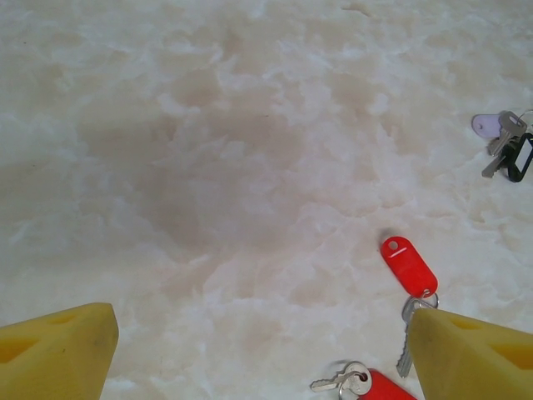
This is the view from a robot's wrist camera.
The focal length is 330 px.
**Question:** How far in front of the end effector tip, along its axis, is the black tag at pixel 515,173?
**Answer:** 0.19 m

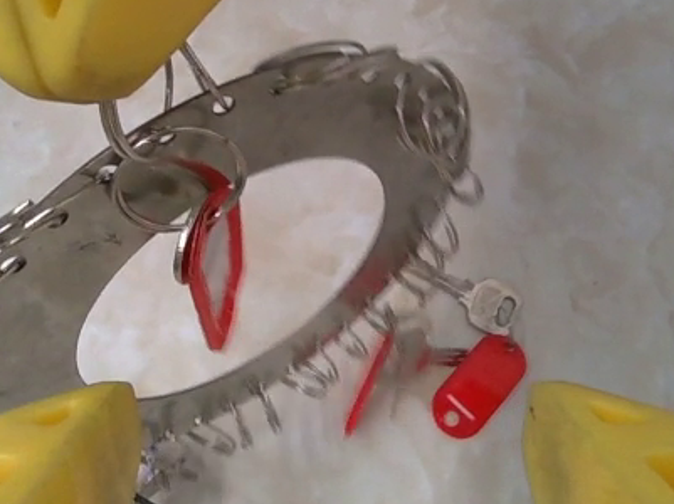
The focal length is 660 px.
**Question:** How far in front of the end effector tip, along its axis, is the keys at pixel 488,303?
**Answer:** 0.17 m

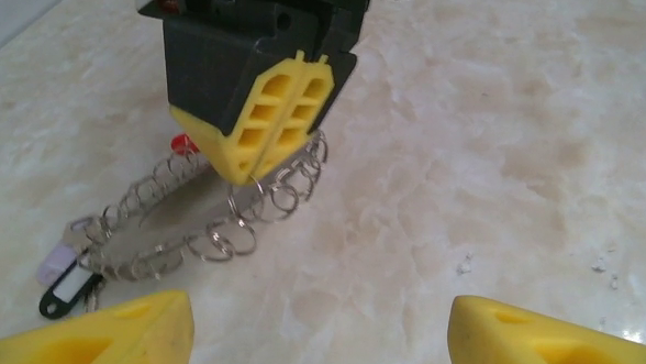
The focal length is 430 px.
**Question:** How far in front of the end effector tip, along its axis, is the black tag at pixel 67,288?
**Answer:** 0.13 m

